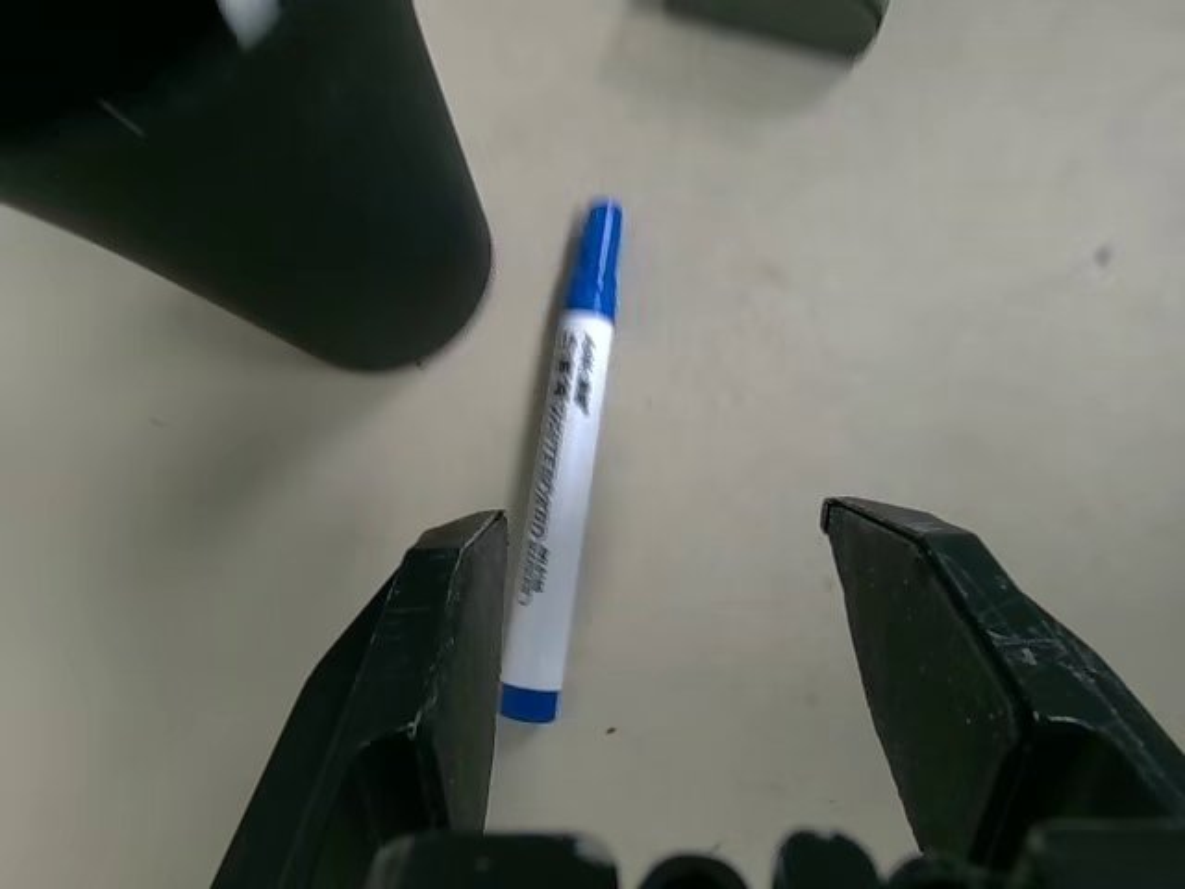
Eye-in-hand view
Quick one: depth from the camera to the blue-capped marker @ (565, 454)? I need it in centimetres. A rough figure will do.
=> about 17 centimetres
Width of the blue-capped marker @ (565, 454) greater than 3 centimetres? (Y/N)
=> N
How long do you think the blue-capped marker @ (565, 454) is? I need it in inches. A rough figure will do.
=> about 5 inches
